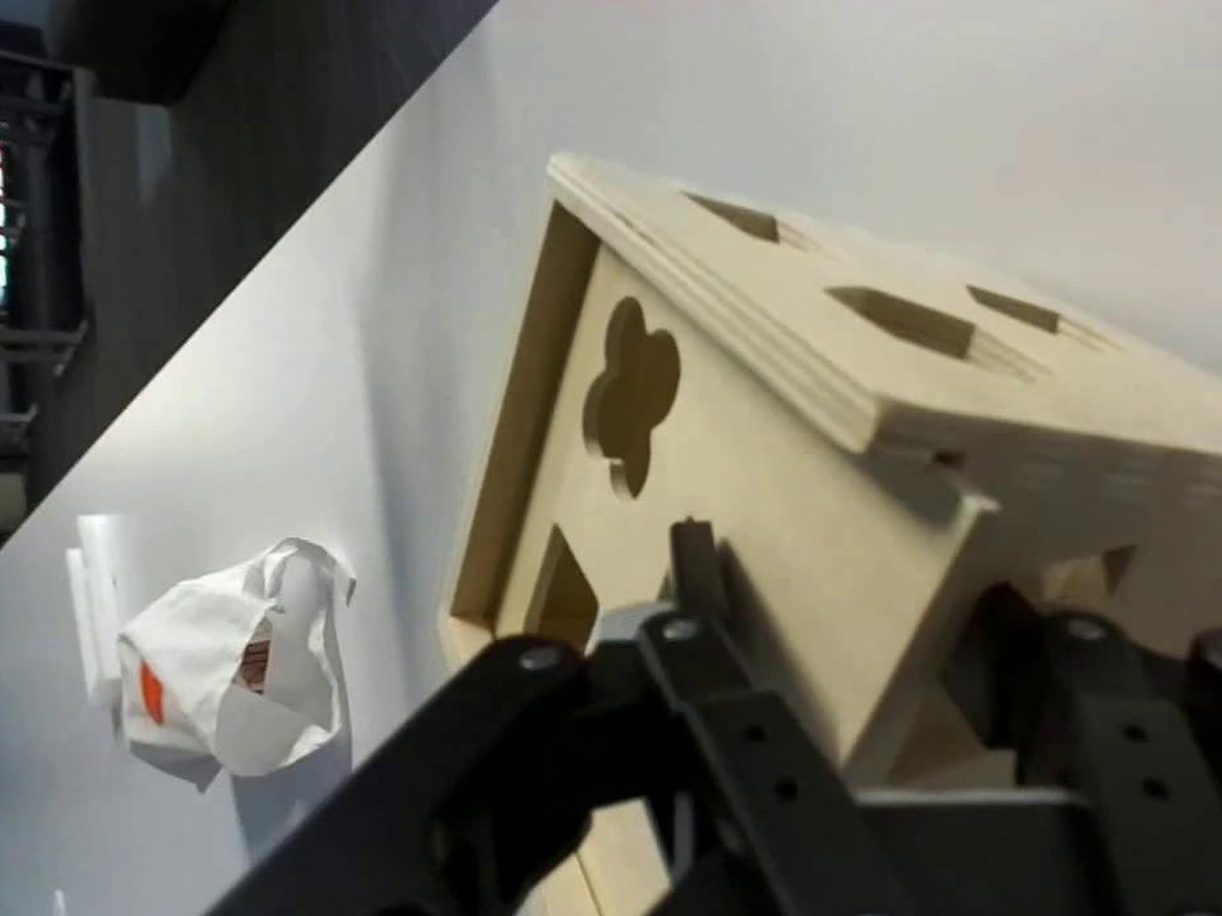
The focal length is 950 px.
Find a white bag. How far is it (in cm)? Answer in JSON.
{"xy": [230, 679], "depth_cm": 64.3}
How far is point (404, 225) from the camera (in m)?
0.586
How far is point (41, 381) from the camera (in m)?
5.522
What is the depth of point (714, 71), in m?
0.377
